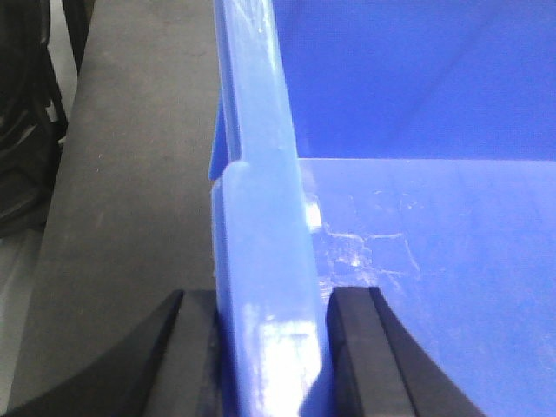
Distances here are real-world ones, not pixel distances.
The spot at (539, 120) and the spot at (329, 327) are 30.4 cm apart.
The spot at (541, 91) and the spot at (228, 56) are 25.8 cm apart.
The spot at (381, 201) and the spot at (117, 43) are 60.7 cm apart.
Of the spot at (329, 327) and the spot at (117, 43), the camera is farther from the spot at (117, 43).
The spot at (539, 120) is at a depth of 31.4 cm.
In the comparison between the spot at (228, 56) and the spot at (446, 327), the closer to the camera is the spot at (228, 56).
